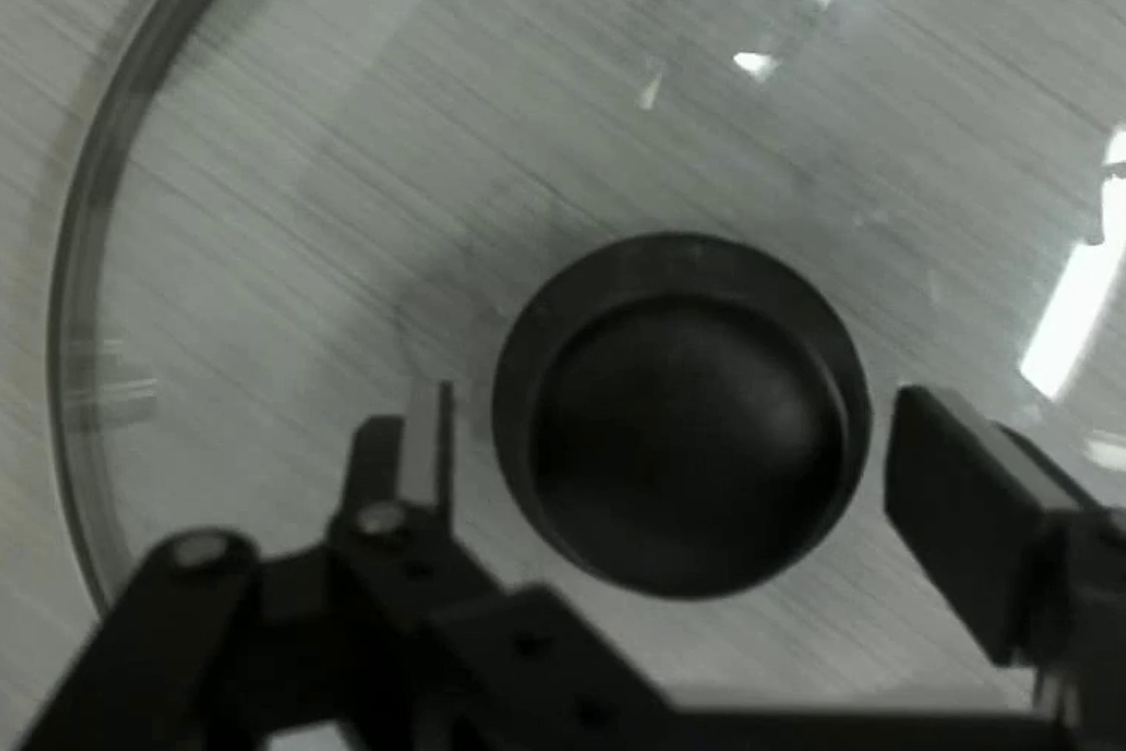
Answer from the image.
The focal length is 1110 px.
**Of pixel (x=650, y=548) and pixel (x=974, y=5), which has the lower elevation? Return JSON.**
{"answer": "pixel (x=974, y=5)"}

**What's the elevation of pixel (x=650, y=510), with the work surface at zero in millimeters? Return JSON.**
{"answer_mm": 46}

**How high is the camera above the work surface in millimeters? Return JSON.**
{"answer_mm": 218}

